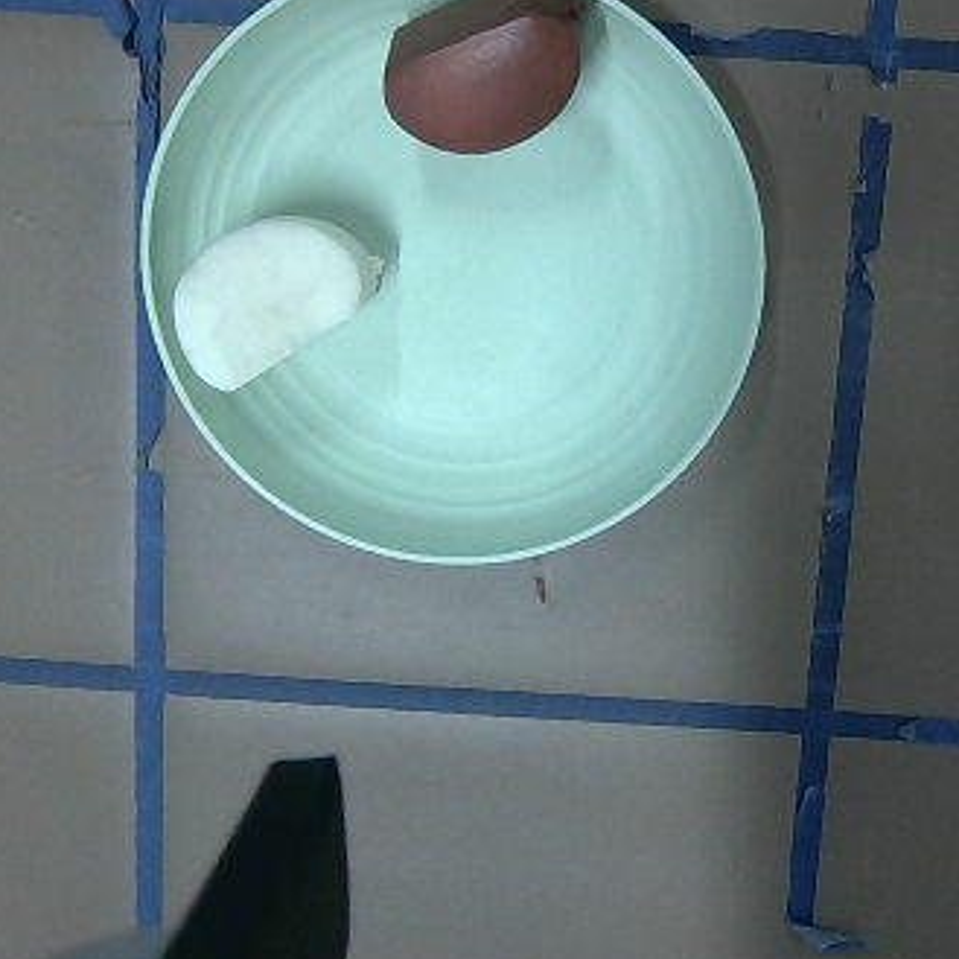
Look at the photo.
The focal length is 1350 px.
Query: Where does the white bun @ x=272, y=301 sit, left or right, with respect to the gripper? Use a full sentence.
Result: The lateral correction needed for the white bun @ x=272, y=301 is to the left.
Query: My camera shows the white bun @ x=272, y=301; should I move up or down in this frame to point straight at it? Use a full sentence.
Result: In the wrist camera image, pointing straight at the white bun @ x=272, y=301 requires the gripper to move up.
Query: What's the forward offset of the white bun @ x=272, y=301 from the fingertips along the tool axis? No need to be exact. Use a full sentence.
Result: Measured along the approach axis, the fingertips are short of the white bun @ x=272, y=301 by 0.26 m.
